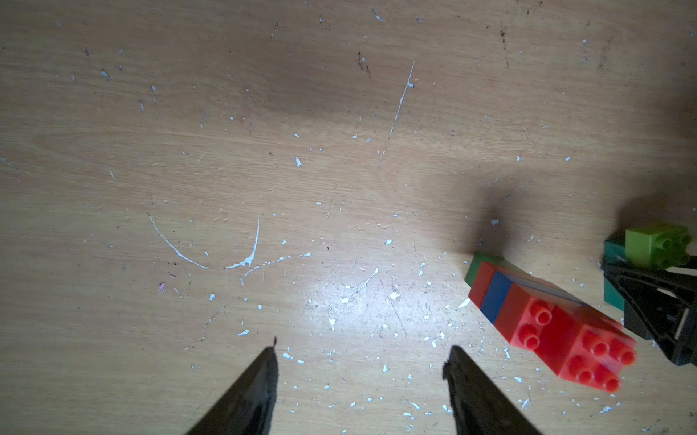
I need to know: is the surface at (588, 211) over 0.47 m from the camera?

No

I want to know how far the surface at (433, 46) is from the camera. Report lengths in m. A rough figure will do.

The camera is 0.20 m from the surface at (433, 46).

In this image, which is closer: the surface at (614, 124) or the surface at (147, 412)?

Going with the surface at (614, 124).

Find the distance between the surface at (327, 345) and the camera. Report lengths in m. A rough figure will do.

I'd estimate 0.25 m.

